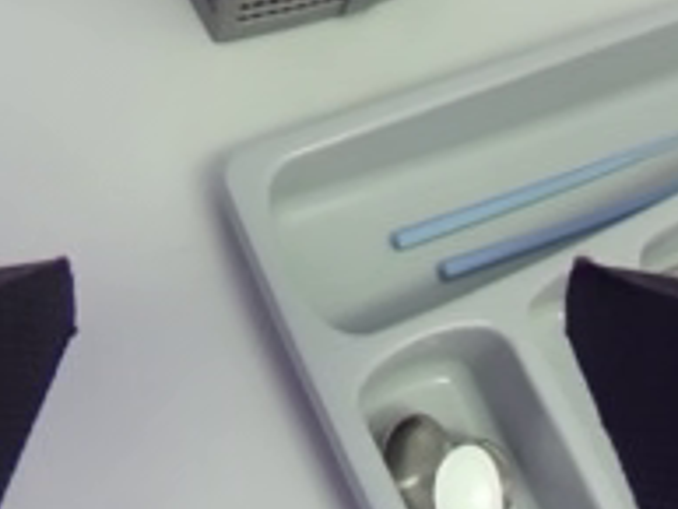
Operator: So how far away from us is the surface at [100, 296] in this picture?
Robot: 291 millimeters
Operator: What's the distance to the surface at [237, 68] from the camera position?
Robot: 346 millimeters
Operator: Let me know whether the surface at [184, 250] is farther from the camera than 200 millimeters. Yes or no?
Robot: yes
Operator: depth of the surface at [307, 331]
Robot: 267 millimeters
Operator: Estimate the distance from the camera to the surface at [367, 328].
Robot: 306 millimeters
